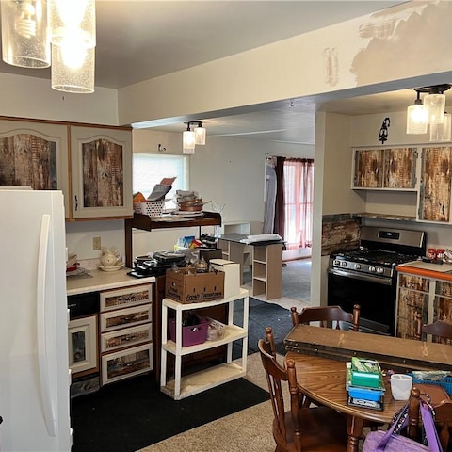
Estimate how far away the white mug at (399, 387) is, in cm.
187.3
